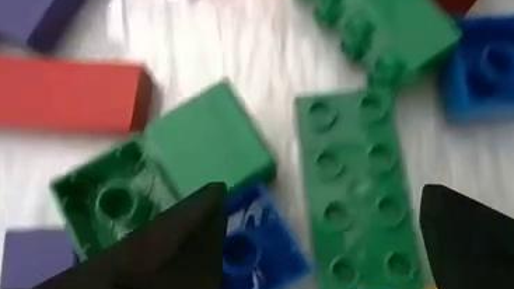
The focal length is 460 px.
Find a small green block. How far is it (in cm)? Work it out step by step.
Position in the image: (213, 139)
Edge pixels: (179, 105), (234, 193)
Span in the image = sqrt((234 - 179)**2 + (193 - 105)**2) = 104 px
Physical span ~ 3.1 cm
Distance from the camera = focal length * physical span / span in the image = 460 * 3.1 / 104 = 13.7 cm
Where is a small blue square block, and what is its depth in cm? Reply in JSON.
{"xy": [257, 251], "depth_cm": 13.4}
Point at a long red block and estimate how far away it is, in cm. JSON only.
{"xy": [37, 98], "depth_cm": 15.7}
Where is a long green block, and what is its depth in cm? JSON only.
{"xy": [355, 194], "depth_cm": 14.3}
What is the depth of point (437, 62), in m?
0.15
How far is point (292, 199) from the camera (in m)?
0.16
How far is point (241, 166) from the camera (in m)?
0.13
